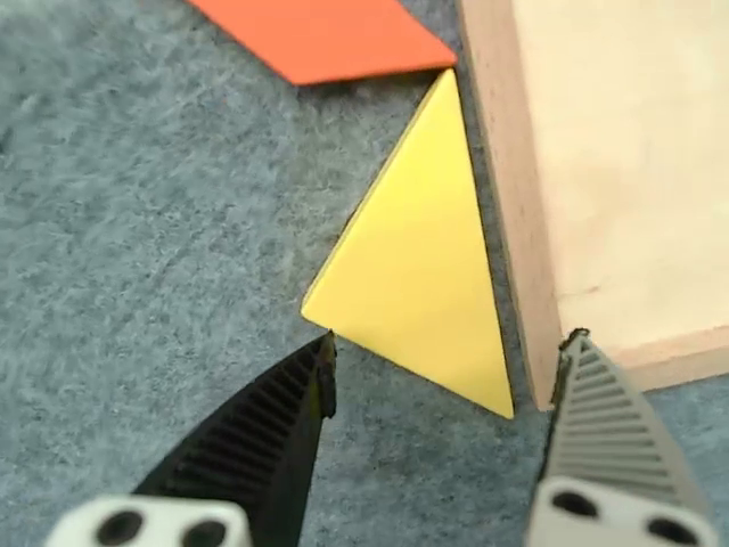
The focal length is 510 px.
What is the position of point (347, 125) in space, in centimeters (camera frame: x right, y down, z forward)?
(-0.4, -3.4, 11.9)

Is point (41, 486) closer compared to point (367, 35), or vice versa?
point (367, 35)

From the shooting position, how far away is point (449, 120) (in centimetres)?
11.2

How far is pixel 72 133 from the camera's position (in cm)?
12.1

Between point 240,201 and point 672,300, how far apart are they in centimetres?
11.5

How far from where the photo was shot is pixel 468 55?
107 mm

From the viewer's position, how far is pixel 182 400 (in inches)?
6.08

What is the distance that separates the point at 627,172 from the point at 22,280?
0.511 feet

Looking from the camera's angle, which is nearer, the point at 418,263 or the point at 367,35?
the point at 367,35

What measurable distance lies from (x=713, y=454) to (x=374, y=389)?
0.110 m

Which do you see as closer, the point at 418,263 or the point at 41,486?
the point at 418,263

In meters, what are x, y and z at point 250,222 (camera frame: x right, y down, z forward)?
(-0.029, -0.013, 0.130)

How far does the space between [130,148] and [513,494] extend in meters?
0.153

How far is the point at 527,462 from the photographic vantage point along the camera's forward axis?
0.537 ft

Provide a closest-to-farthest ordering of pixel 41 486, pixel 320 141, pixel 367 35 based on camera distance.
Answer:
pixel 367 35 → pixel 320 141 → pixel 41 486

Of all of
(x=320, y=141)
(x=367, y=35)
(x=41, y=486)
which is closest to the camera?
(x=367, y=35)

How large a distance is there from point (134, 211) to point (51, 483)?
10.6 centimetres

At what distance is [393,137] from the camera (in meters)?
0.120

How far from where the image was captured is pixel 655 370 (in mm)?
138

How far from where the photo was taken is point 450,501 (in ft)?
0.565

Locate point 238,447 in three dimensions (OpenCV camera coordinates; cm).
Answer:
(-2.2, 3.0, 9.1)

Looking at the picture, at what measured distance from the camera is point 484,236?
130mm
